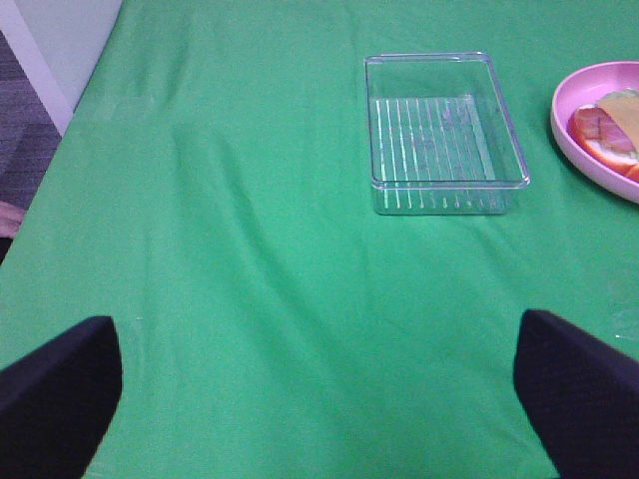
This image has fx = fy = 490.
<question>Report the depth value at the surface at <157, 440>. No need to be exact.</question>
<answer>Around 13 inches.</answer>
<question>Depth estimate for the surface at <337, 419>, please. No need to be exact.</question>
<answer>Close to 14 inches.</answer>
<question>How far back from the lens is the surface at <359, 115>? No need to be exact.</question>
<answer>That's 22 inches.</answer>
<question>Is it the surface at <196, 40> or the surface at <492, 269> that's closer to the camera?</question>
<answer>The surface at <492, 269> is nearer.</answer>
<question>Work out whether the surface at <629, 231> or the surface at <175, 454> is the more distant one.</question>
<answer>That would be the surface at <629, 231>.</answer>
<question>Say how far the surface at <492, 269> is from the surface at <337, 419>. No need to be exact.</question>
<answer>Somewhere around 7 inches.</answer>
